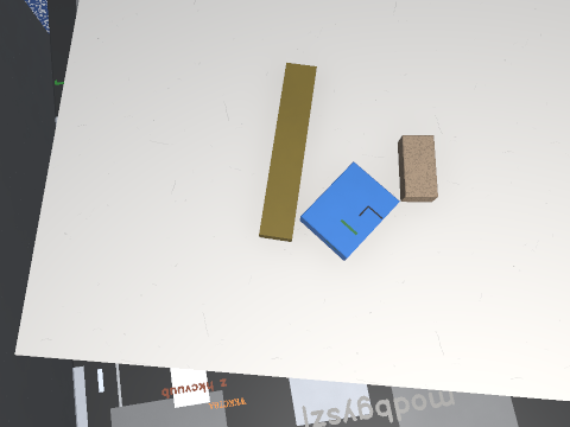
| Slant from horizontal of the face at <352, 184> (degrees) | 0° |
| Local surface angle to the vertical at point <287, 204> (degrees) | 90° |
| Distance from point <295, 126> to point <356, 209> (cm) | 10 cm |
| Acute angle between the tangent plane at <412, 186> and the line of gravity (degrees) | 89° |
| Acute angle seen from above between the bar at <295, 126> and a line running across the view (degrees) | 82° |
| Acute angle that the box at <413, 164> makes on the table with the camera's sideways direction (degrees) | 90° |
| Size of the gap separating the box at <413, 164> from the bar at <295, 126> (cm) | 9 cm |
